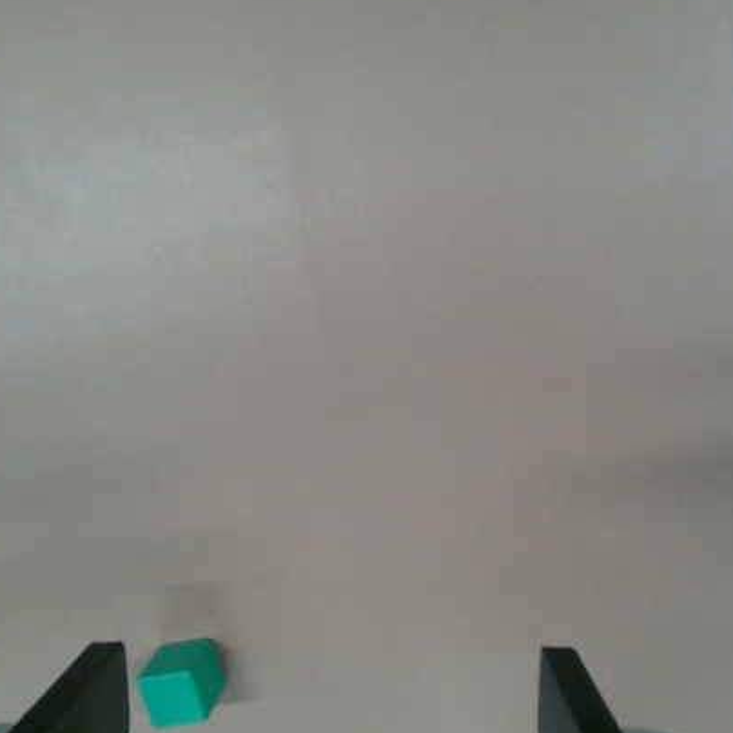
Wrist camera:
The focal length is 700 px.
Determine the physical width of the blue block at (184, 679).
6.8 centimeters

